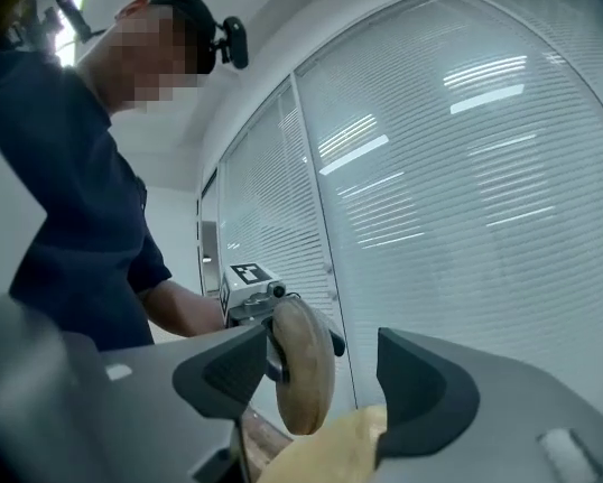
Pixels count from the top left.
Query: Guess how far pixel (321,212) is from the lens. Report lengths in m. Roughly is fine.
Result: 0.66
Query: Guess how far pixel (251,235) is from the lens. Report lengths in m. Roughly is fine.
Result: 1.07
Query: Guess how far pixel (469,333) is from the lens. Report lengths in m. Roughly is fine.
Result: 0.28
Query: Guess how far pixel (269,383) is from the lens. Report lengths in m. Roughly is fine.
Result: 0.93
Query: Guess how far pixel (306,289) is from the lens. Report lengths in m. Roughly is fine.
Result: 0.71
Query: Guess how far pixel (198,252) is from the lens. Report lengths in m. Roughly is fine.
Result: 2.05
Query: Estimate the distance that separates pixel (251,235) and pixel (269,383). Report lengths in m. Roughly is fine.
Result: 0.99
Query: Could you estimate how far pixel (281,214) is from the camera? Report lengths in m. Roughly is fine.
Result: 0.84
